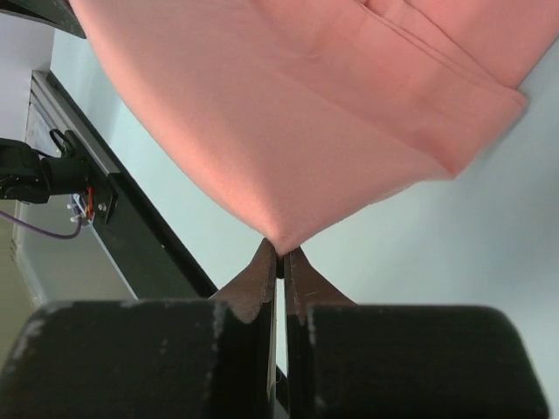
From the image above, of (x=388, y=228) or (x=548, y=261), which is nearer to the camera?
(x=548, y=261)

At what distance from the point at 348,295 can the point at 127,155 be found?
1.363 ft

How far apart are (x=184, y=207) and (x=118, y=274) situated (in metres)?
0.232

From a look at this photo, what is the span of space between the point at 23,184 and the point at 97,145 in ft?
0.453

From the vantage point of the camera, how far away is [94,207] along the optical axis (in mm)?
597

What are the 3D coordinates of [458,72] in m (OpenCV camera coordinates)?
(0.126, -0.095, 0.231)

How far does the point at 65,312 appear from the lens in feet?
0.125

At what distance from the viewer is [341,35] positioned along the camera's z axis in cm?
27.5

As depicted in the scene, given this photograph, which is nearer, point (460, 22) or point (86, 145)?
point (460, 22)

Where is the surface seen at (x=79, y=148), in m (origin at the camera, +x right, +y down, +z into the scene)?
(-0.378, -0.109, 0.608)

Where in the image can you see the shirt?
(296, 113)

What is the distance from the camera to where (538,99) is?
0.697 feet

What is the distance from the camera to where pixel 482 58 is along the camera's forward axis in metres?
0.223

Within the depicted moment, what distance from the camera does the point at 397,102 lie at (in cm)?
25.3

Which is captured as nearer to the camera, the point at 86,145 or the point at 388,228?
the point at 388,228

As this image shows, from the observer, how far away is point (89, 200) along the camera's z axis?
0.596 m

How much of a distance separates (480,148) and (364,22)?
0.135 meters

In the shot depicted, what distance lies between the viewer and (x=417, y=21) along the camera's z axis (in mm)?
242
